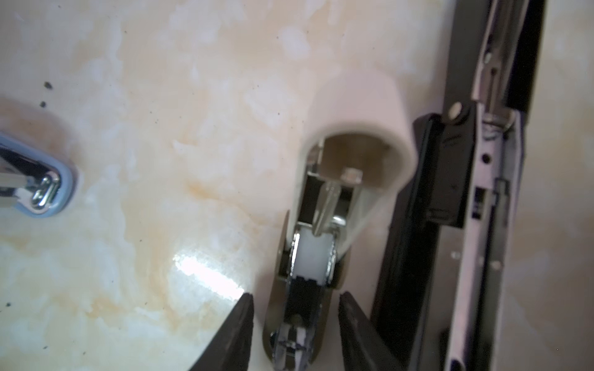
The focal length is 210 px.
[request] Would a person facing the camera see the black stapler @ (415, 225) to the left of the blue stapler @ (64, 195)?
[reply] Yes.
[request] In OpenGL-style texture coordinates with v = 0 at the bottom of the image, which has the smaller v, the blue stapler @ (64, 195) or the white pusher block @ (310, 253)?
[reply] The white pusher block.
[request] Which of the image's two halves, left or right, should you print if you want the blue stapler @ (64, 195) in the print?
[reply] Left.
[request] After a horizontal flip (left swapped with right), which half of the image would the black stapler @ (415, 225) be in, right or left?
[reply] Left.
